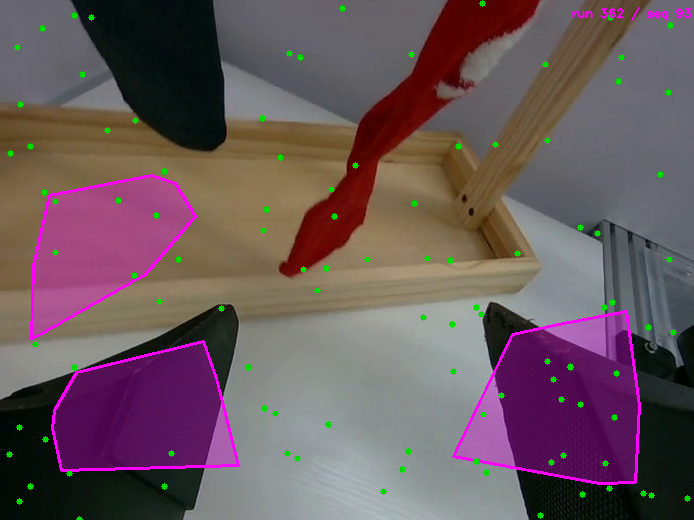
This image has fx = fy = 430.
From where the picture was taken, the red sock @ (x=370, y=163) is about 182 mm away.
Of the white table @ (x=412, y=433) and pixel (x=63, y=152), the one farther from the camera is pixel (x=63, y=152).
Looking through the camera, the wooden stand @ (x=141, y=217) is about 424 mm away.
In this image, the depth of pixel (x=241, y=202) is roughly 473 mm.
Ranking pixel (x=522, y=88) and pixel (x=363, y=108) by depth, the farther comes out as pixel (x=363, y=108).
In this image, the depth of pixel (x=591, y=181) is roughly 618 mm.
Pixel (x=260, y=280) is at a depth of 363 mm.
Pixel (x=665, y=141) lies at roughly 551 mm from the camera.
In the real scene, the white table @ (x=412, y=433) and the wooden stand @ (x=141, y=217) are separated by 334 mm, point to point.
